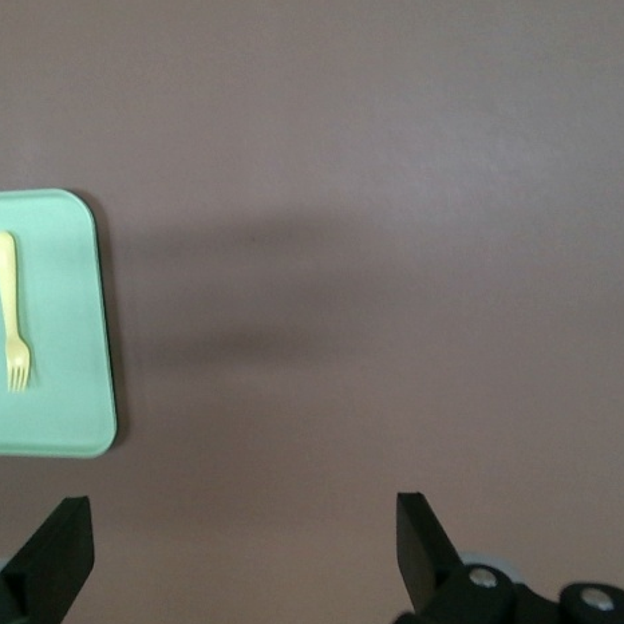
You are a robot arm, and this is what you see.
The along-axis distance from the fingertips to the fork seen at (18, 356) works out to 35.9 centimeters.
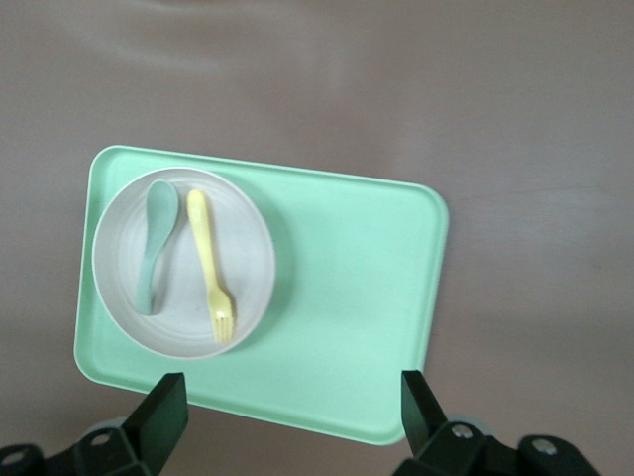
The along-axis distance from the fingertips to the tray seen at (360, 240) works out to 22.6 centimeters.
